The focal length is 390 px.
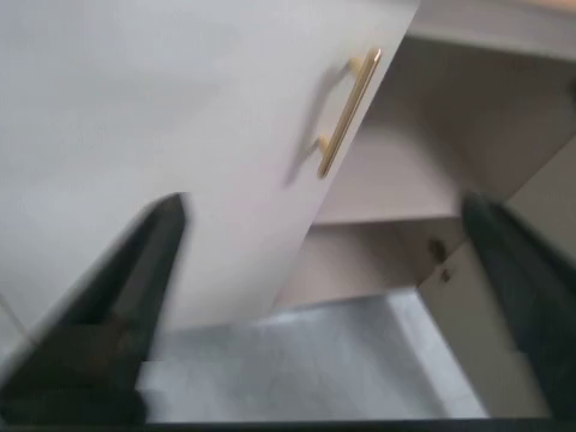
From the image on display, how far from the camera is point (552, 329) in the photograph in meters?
0.082

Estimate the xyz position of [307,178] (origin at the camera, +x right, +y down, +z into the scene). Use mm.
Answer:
(23, -44, 457)

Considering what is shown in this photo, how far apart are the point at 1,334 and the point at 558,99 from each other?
2.786 feet

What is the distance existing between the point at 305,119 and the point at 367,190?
0.677 ft

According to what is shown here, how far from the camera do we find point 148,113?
328mm

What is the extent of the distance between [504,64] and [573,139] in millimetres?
175

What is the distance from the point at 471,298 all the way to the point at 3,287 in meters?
0.726

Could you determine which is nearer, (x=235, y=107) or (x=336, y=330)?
(x=235, y=107)

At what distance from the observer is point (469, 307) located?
72.1 centimetres

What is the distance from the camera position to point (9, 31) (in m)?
0.251

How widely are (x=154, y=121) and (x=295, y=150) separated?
14.6 cm

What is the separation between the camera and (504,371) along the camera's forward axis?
2.295 feet

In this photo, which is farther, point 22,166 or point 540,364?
point 22,166

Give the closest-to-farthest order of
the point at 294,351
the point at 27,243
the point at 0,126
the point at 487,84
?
the point at 0,126 → the point at 27,243 → the point at 487,84 → the point at 294,351

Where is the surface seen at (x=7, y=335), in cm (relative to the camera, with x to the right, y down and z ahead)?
(-40.0, 17.1, 55.5)

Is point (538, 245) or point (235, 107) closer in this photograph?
point (538, 245)

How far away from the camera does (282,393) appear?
2.687ft

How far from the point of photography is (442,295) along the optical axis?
0.777 meters

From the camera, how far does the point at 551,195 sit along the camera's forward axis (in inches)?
21.53

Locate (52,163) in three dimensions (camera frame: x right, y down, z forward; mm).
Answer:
(-205, -45, 340)

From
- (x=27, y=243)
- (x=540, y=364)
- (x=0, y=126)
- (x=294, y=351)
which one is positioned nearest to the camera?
(x=540, y=364)

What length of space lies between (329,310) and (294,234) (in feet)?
1.491

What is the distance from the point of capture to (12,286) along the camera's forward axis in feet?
1.518
